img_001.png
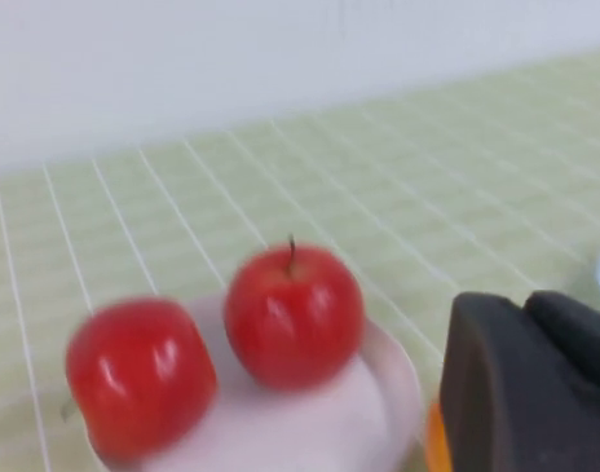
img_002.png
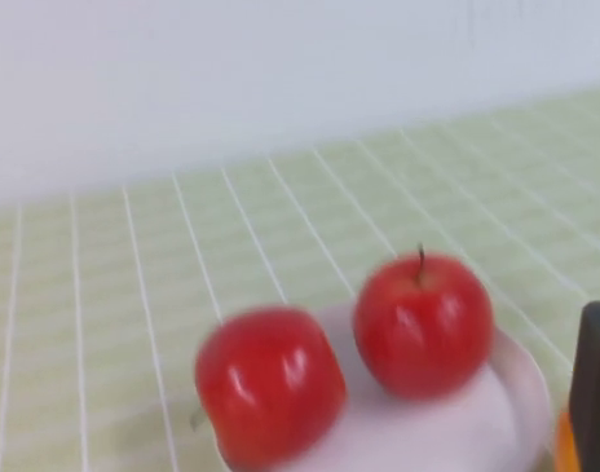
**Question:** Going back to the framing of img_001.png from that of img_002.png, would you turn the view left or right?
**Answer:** Right.

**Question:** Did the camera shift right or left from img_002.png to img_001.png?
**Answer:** Right.

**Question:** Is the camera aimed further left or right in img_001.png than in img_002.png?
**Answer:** Right.

